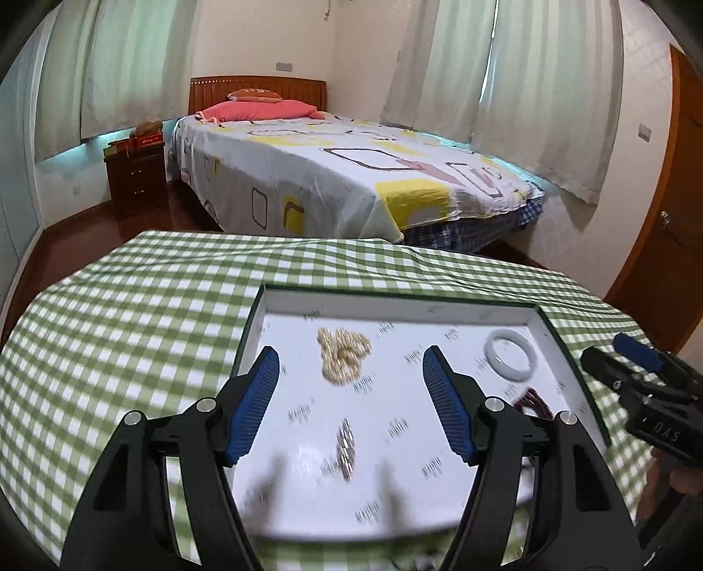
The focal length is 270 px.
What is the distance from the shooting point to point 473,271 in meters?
0.431

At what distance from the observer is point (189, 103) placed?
4.758 ft

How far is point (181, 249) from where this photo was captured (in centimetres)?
37.0

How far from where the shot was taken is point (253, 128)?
1079 mm

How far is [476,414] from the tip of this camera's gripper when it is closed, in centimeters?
7.2

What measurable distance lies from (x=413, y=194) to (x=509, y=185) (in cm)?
90.1

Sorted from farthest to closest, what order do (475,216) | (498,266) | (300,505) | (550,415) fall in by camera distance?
1. (475,216)
2. (498,266)
3. (550,415)
4. (300,505)

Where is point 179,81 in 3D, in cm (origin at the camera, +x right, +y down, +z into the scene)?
(-126.0, -147.9, 125.7)

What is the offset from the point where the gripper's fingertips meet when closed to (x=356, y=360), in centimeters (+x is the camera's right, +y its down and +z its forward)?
(0.4, 3.1, 9.4)

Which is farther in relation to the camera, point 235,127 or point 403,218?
point 235,127

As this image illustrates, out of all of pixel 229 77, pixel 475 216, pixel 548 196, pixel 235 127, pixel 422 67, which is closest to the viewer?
pixel 475 216

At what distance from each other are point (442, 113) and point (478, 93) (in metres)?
0.299

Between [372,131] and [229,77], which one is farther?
[229,77]

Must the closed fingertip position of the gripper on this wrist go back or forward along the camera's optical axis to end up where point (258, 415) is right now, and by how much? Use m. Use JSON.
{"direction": "back", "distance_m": 0.045}

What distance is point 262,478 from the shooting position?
0.455ft

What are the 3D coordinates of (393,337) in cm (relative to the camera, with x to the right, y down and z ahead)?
(4.1, 5.3, 26.1)

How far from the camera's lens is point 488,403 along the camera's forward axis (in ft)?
0.235

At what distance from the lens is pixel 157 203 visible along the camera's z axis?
149.5 cm

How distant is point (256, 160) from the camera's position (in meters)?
0.667

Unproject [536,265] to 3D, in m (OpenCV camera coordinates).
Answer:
(1.180, -0.114, 1.444)

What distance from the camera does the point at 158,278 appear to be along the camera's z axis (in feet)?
0.895

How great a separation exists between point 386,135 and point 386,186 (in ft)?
3.295

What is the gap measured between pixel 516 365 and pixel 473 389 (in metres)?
0.219

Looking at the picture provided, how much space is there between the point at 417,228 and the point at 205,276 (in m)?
0.399

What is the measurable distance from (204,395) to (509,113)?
1.809 meters

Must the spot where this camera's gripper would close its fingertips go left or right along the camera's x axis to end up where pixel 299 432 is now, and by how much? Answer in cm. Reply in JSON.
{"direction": "left", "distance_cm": 3.7}

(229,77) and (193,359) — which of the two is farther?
(229,77)
